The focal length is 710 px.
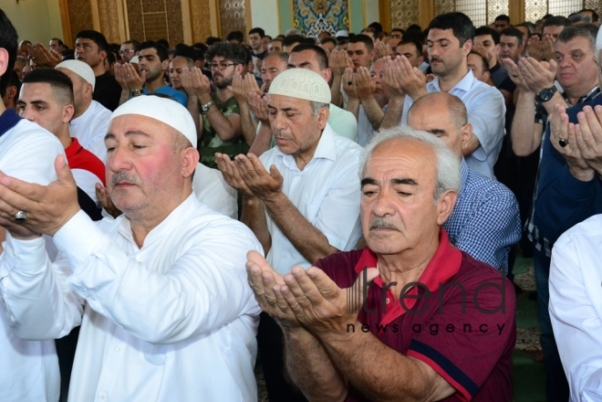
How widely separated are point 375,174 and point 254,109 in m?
2.18

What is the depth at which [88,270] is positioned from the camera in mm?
1333

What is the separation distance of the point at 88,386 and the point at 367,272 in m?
0.78

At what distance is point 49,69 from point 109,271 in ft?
7.31

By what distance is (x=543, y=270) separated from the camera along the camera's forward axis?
8.57 feet

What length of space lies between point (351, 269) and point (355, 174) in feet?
3.21

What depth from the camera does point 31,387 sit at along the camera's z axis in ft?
5.76

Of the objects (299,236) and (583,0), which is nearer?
(299,236)

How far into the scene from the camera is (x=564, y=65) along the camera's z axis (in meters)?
3.17

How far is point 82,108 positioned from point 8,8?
840 centimetres

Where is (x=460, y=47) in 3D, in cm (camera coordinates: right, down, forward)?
(87, -84, 387)

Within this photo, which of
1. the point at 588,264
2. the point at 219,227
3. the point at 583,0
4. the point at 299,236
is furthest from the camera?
the point at 583,0

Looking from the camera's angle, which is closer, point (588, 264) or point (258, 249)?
point (588, 264)

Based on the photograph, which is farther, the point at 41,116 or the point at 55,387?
the point at 41,116

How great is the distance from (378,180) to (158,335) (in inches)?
25.5

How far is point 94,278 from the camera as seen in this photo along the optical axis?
1.33 m

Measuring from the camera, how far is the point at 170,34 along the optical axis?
41.9ft

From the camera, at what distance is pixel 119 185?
5.73ft

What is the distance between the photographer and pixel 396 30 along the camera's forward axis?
9.37 m

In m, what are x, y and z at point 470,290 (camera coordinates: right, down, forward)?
(0.37, 0.20, 1.56)

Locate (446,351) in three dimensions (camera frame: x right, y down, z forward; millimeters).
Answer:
(300, 310, 1456)

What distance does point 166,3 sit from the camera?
502 inches

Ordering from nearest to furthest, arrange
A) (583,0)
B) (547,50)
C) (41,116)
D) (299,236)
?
(299,236), (41,116), (547,50), (583,0)
